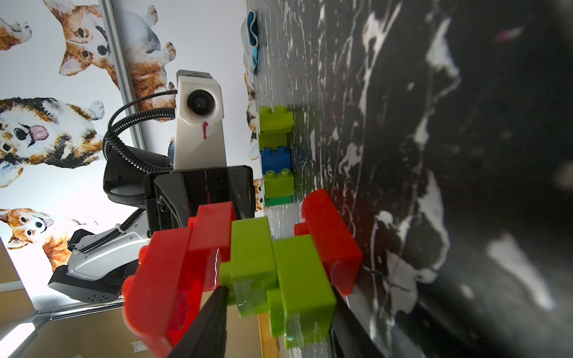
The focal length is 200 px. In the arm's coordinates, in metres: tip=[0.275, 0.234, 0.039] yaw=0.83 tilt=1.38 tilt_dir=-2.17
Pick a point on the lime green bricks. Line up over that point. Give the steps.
Lime green bricks: pixel (289, 278)
Spot straight below the gripper: (279, 296)
Gap right in the image ≈ 0.007 m
Gap up in the image ≈ 0.024 m
Image right, in the arm's axes = (cos(yaw), sin(yaw)) = (cos(0.83), sin(0.83)) = (0.675, 0.738)
Image up, in the arm's axes = (-sin(yaw), cos(yaw)) = (-0.738, 0.675)
Move = gap right × image right + gap up × image up = 0.007 × (0.675, 0.738) + 0.024 × (-0.738, 0.675) = (-0.013, 0.021) m
Goal = tip + move = (0.275, 0.234) + (-0.013, 0.021) = (0.262, 0.255) m
Distance to move = √((-0.013)² + 0.021²) = 0.025 m
Lined up before moving (within 0.02 m)? 0.025 ≥ 0.02, so no
